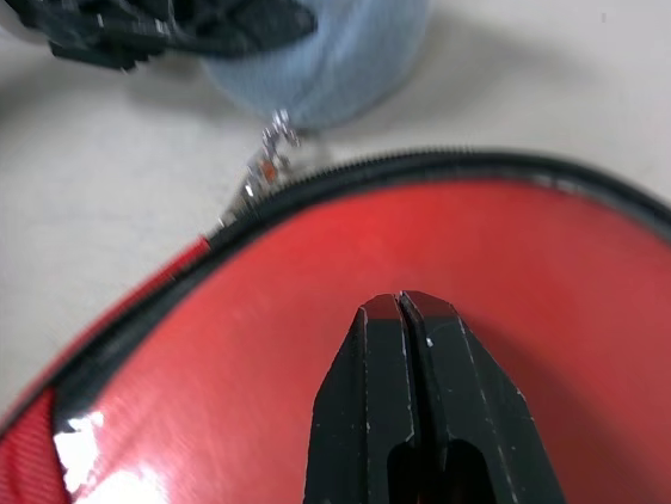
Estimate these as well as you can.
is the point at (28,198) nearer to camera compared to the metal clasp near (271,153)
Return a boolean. false
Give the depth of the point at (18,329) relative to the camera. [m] 0.162 m
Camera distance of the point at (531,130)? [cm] 15.9 cm
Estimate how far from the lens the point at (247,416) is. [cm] 10.3 cm
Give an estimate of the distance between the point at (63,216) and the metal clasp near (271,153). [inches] 3.5 in
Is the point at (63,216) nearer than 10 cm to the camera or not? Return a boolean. false
